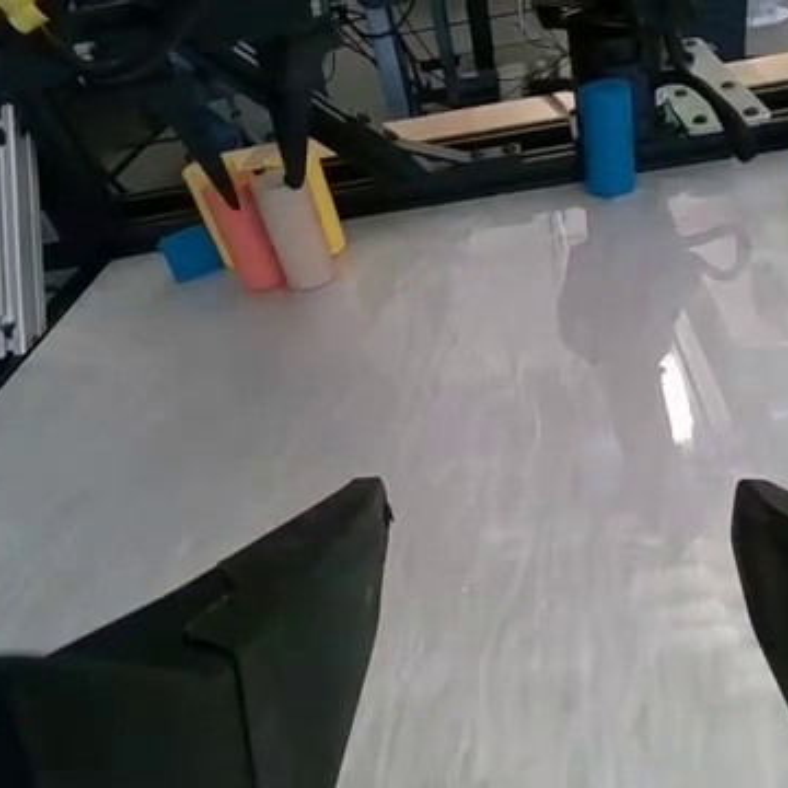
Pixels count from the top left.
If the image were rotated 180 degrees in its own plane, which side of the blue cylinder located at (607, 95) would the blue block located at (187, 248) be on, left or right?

Right.

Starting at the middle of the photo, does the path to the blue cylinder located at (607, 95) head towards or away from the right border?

Towards.

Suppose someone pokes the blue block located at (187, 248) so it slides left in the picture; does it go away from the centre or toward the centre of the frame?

Away from the centre.

